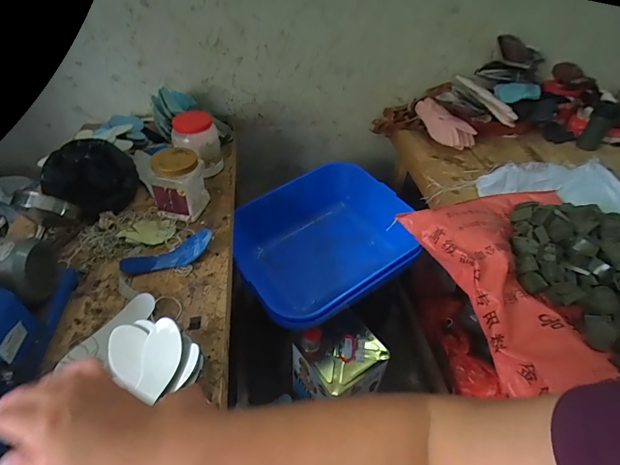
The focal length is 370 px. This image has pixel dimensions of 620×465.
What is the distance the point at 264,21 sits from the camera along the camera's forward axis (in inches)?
50.80

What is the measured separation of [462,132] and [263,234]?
0.858 m

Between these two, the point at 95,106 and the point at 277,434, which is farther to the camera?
the point at 95,106

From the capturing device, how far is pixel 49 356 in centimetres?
74.0

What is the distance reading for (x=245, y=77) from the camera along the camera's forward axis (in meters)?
1.418

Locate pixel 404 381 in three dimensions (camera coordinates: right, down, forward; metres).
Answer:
(0.360, 0.572, 1.398)

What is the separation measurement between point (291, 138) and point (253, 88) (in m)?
0.272

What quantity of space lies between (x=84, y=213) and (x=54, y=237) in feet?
0.325

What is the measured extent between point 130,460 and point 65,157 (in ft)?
3.410

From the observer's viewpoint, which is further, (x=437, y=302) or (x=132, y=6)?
(x=437, y=302)

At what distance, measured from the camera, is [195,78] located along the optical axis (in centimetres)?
144.3

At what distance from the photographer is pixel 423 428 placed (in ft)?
0.941

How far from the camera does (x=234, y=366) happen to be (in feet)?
4.494

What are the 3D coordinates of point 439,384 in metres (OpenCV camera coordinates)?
(0.491, 0.576, 1.384)

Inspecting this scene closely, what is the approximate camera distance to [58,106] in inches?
55.32

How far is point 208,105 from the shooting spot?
4.968 ft

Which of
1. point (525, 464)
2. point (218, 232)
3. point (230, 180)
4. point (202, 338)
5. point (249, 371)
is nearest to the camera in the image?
point (525, 464)

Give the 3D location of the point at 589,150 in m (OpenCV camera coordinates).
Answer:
(1.126, -0.330, 1.469)

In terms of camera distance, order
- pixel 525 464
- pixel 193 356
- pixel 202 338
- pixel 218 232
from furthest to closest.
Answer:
pixel 218 232, pixel 202 338, pixel 193 356, pixel 525 464

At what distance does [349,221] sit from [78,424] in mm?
1236

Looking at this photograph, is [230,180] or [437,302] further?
[437,302]

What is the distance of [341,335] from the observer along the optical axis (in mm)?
1189

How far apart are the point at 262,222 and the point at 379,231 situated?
446 millimetres
